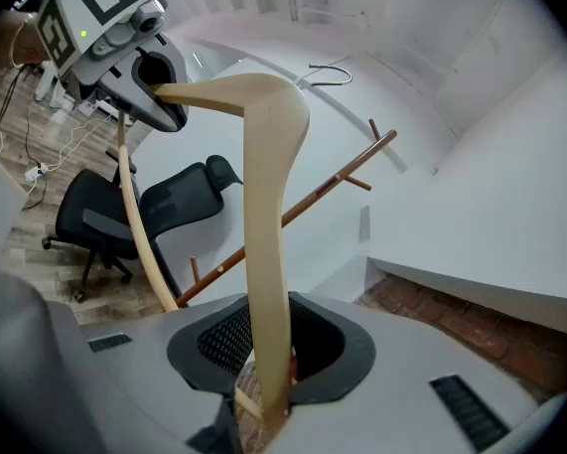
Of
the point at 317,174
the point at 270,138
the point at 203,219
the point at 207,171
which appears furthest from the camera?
the point at 317,174

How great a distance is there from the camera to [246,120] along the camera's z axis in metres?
0.09

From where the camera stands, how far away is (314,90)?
105.2 cm

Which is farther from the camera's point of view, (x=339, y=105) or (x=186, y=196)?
(x=339, y=105)

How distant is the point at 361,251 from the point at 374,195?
441mm

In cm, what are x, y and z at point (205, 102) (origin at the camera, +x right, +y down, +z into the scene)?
(-6.7, -10.5, 9.5)

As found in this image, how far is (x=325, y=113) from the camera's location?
3.406ft

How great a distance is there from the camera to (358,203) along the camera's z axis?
3.111 feet

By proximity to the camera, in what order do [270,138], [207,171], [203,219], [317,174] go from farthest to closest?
[317,174] → [207,171] → [203,219] → [270,138]

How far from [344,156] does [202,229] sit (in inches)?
47.24

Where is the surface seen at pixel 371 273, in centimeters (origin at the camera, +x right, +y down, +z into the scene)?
(48.9, 26.4, 75.5)

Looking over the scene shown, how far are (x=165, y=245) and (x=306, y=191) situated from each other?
1227 mm

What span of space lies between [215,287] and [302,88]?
188.1cm

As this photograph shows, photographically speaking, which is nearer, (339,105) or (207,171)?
(207,171)

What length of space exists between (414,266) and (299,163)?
2.996 ft

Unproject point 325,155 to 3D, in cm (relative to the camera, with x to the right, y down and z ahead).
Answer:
(30.8, -52.1, 100.6)

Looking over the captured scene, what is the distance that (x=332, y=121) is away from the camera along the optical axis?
1.03 meters

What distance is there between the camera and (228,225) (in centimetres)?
104.5

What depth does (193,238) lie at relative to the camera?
106.0 cm

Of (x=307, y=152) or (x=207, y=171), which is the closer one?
(x=207, y=171)

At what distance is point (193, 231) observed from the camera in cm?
106.3

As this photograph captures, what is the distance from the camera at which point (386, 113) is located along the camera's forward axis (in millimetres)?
936

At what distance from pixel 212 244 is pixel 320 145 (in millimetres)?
1099
